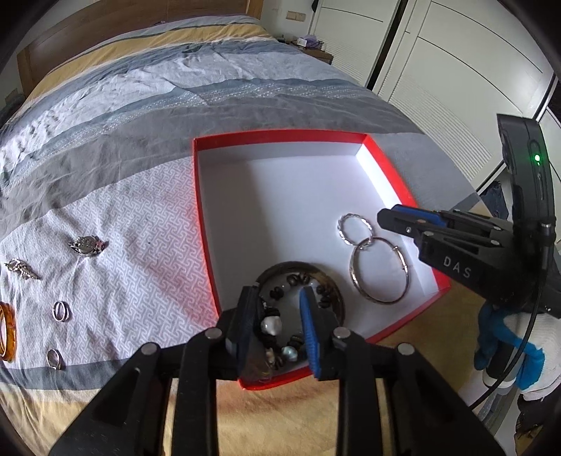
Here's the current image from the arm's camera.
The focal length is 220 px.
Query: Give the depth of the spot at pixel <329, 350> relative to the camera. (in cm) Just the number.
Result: 7.4
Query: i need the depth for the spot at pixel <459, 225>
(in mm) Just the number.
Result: 142
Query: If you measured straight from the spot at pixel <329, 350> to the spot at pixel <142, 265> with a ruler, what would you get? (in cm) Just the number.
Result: 15.5
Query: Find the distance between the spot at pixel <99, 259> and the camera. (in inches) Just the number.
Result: 5.9
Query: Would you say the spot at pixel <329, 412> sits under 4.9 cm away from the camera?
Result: No
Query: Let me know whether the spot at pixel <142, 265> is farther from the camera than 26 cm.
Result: No
